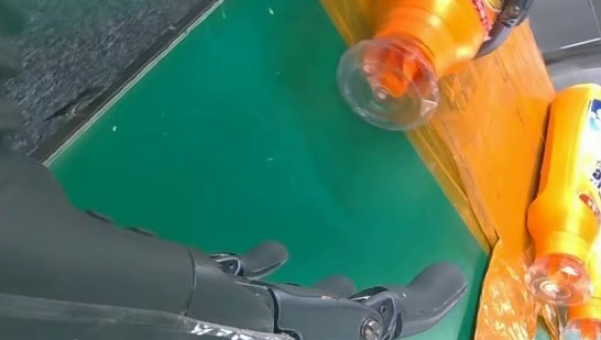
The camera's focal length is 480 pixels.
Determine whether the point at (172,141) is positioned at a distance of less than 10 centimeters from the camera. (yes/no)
No

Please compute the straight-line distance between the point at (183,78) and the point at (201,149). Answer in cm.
3.6 centimeters

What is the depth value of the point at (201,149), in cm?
24.5 centimeters

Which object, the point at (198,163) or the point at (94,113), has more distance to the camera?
The point at (198,163)

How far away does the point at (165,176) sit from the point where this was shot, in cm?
23.0 centimeters

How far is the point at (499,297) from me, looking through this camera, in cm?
45.2 centimeters

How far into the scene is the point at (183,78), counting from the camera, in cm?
24.2 centimeters

